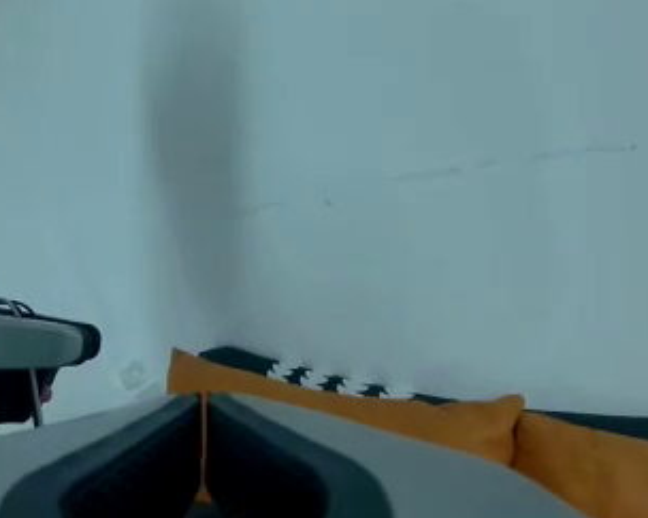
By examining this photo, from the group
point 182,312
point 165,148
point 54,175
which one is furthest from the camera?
point 54,175

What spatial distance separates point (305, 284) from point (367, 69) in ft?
0.98

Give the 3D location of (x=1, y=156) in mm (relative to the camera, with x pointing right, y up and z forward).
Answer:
(-987, 311, 633)

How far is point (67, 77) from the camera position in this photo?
0.54 m

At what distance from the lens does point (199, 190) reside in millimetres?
502

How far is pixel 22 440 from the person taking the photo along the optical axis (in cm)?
5.2

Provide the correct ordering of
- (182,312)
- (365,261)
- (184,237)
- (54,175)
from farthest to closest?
(54,175)
(182,312)
(184,237)
(365,261)

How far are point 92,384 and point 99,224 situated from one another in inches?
24.73

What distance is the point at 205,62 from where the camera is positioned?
395mm

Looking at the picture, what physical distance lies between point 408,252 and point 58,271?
3.454 feet

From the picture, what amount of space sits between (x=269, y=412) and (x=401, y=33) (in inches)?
13.68

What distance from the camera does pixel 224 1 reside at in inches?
13.39

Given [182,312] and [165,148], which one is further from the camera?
[182,312]

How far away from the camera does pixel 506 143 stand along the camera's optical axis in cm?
29.7

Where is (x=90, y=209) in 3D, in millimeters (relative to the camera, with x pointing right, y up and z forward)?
(-623, 125, 706)

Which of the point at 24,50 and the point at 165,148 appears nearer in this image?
the point at 165,148

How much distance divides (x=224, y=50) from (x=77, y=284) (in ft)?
3.10

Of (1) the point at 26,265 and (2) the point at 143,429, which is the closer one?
(2) the point at 143,429

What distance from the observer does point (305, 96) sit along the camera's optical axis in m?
0.36

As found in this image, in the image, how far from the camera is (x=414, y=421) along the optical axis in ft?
1.10

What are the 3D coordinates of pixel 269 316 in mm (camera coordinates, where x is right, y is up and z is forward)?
(-89, -99, 548)

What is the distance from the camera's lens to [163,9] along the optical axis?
0.38m

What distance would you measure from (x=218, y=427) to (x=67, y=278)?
1.10 meters
